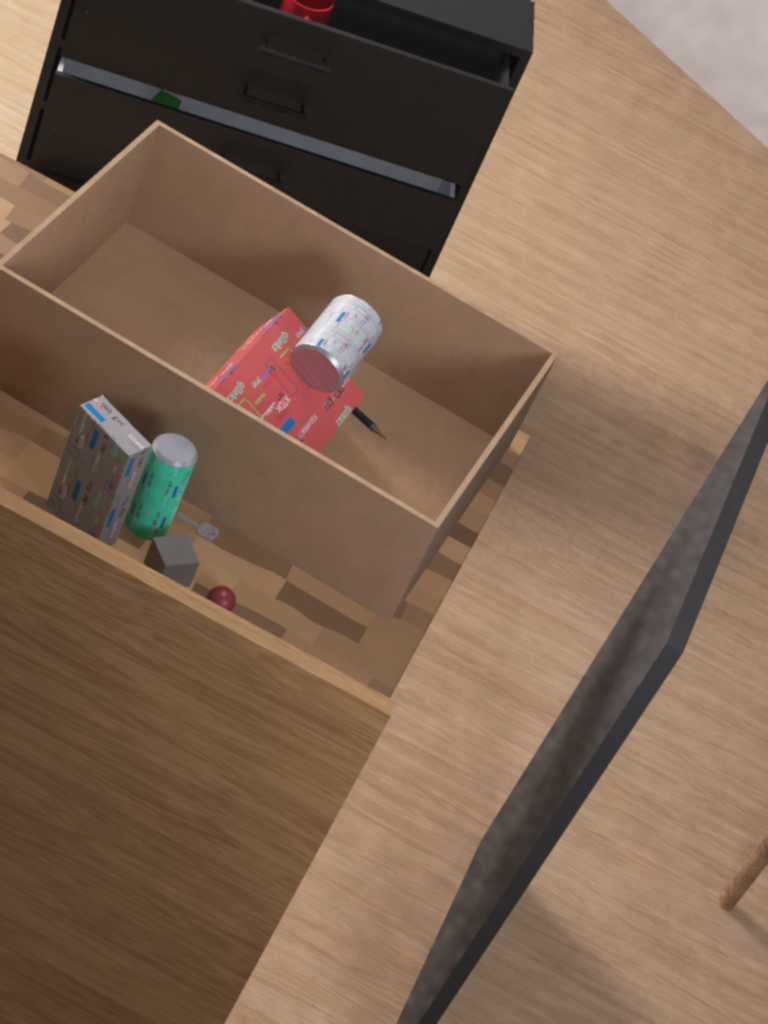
1. What's the 3D distance the ball near (222, 597) to the box near (98, 471)?
A: 0.70 meters
B: 1.30 meters
C: 0.20 meters
D: 0.38 meters
C: 0.20 meters
2. I want to know how far the can near (336, 343) is from the cube near (173, 558).
A: 1.03 meters
B: 0.35 meters
C: 0.60 meters
B: 0.35 meters
3. Distance from the surface at (183, 260) to the surface at (562, 352)?
A: 0.67 meters
B: 1.55 meters
C: 2.35 meters
D: 1.02 meters
B: 1.55 meters
4. Can you tell how far the ball near (222, 597) is from the camera?
A: 4.38 meters
B: 2.60 meters
B: 2.60 meters
5. What's the distance to the can near (336, 343) from the camera position?
A: 2.75 meters
B: 4.98 meters
C: 9.02 meters
A: 2.75 meters
6. ok so the surface at (765, 905) and the cube near (173, 558), which one is further away from the camera in this shot
A: the cube near (173, 558)
B: the surface at (765, 905)
B: the surface at (765, 905)
7. Range to the box near (98, 471)?
A: 0.64 meters
B: 1.28 meters
C: 2.56 meters
C: 2.56 meters
8. depth of the surface at (155, 187)
A: 2.99 meters
B: 1.64 meters
A: 2.99 meters
